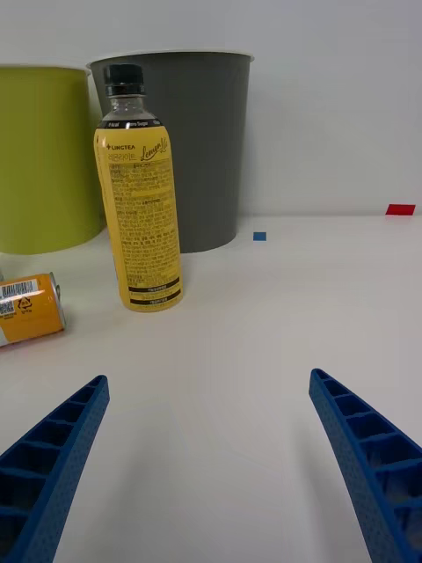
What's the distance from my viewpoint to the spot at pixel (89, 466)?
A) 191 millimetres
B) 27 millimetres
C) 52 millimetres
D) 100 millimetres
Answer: A) 191 millimetres
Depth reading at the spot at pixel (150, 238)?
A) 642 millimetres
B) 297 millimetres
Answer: B) 297 millimetres
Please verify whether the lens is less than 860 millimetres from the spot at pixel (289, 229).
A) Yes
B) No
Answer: A) Yes
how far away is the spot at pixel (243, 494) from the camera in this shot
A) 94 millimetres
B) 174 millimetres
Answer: B) 174 millimetres
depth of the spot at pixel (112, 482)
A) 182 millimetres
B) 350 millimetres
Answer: A) 182 millimetres
